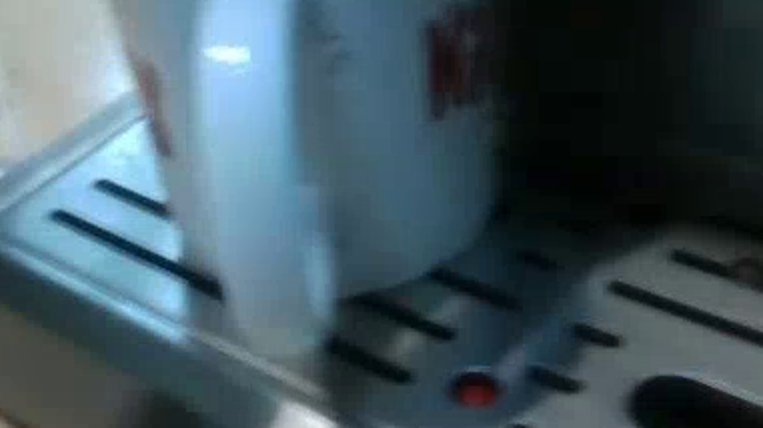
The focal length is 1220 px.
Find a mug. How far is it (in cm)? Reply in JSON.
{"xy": [303, 9], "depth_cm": 22.1}
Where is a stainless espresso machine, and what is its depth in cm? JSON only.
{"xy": [675, 333], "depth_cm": 26.0}
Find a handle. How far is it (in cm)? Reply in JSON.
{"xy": [253, 83], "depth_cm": 20.5}
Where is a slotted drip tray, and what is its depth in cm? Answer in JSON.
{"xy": [605, 379], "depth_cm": 25.3}
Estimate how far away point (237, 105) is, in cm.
20.5
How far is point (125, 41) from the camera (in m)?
0.254
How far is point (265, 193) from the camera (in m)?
0.208
